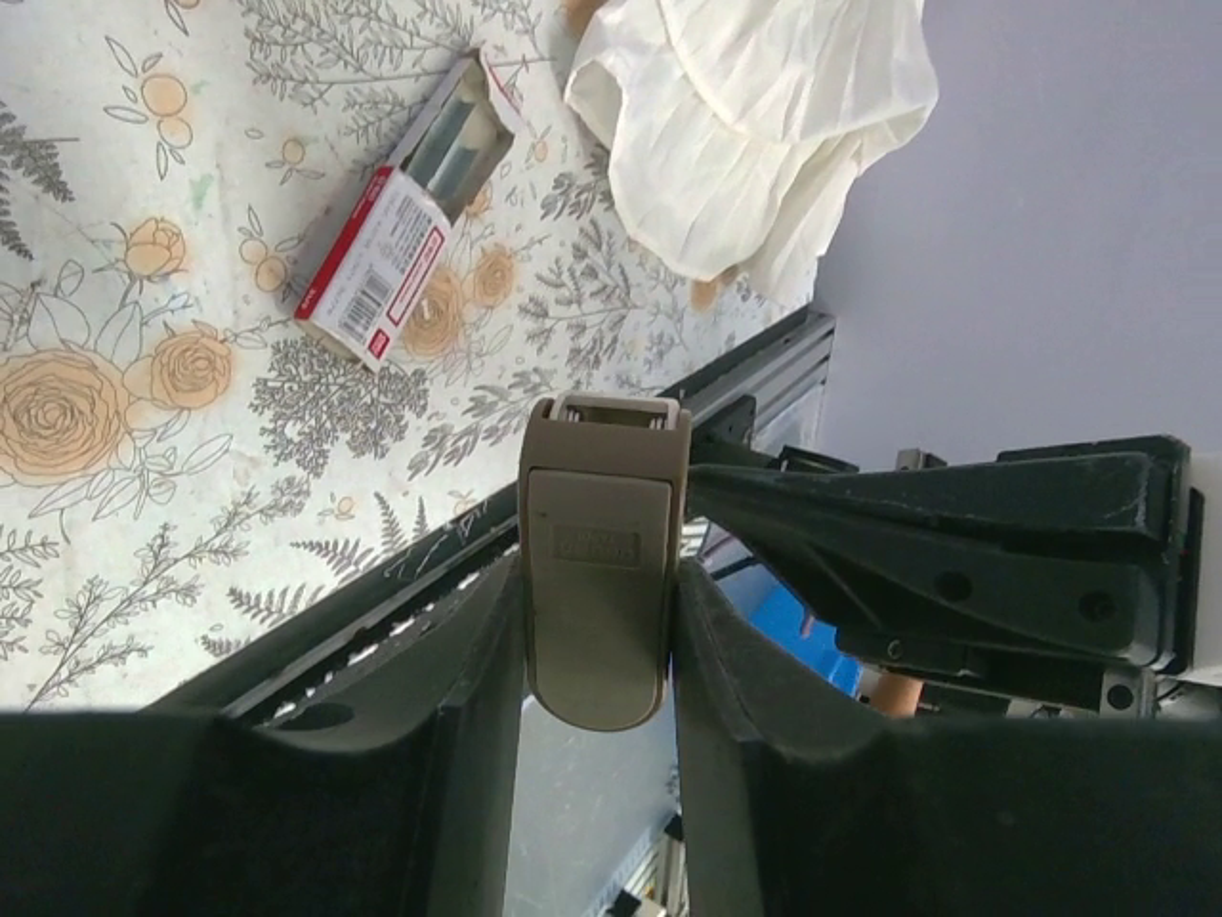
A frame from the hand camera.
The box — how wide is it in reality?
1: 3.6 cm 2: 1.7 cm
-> 1: 3.6 cm
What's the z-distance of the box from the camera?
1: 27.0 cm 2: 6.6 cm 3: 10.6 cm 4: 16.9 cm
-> 1: 27.0 cm
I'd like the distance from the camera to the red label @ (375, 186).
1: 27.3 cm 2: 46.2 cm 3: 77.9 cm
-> 1: 27.3 cm
